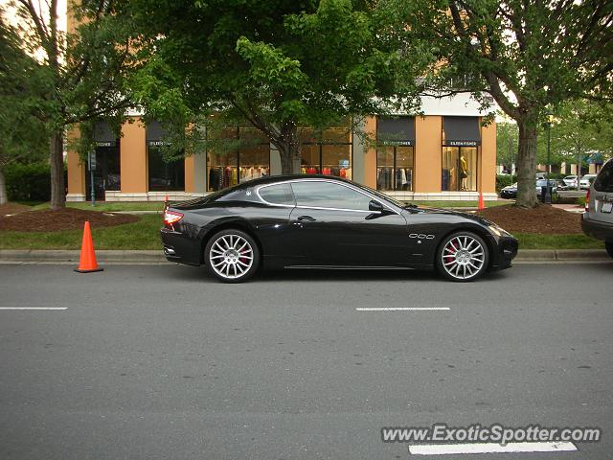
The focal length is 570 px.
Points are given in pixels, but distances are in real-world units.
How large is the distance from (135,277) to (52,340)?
11.2ft

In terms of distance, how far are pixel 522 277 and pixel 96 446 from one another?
704 cm

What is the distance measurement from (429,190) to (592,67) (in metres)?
15.0

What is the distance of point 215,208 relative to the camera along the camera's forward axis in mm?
8359

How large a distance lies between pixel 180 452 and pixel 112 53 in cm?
1141

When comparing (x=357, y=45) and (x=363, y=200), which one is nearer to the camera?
(x=363, y=200)

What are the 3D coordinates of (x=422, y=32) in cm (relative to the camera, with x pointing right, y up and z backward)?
(238, 405, -1177)

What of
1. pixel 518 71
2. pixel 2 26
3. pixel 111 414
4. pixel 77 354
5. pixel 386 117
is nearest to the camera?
pixel 111 414

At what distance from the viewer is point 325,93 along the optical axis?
11.5 meters

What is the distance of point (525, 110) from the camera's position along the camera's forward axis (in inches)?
499

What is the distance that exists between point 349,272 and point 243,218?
6.67 feet

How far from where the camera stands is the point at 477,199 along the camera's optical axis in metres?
28.0

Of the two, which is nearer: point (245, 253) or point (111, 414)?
point (111, 414)

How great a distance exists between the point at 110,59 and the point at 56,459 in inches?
450

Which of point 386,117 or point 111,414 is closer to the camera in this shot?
point 111,414

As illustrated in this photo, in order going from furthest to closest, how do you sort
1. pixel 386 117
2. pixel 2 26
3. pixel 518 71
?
pixel 386 117 > pixel 518 71 > pixel 2 26

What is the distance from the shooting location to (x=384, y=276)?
8.80 metres

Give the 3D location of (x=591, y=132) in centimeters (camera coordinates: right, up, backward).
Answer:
(1958, 668, -3950)

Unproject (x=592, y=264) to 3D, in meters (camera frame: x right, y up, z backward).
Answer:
(4.92, -0.60, -9.88)

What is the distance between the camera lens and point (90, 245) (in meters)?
9.48

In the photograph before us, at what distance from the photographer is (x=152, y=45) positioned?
465 inches

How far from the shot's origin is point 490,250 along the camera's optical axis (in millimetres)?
8430

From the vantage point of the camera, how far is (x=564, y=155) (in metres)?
52.6
